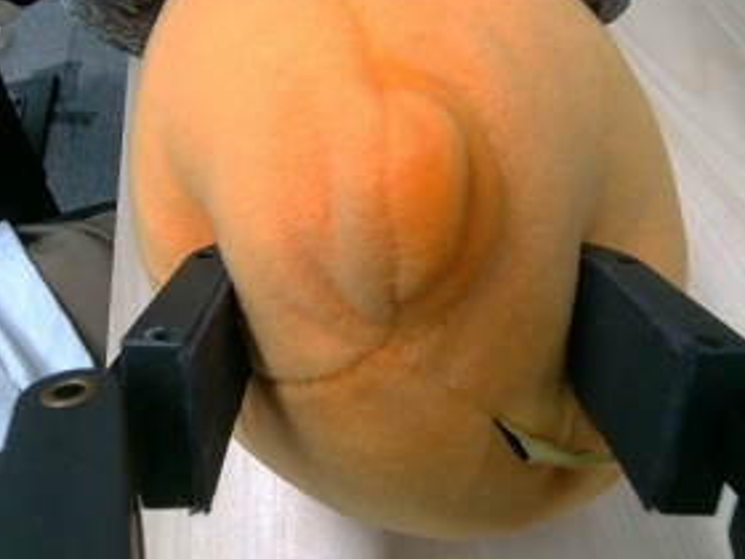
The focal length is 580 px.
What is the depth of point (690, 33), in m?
0.25
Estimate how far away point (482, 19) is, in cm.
8.1
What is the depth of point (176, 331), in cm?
7.1
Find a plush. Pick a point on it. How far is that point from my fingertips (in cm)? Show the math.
Where the fingertips would meet: pixel (396, 273), depth: about 11.2 cm
Plush: pixel (395, 137), depth: about 7.1 cm
Ahead = object depth - fingertip depth = 7.1 - 11.2 = -4.1 cm
Right of the fingertips: about -0.3 cm
Down from the fingertips: about -1.9 cm
Distance = sqrt(ahead^2 + right^2 + down^2) = sqrt((-4.1)^2 + (-0.3)^2 + (-1.9)^2) = 4.5 cm
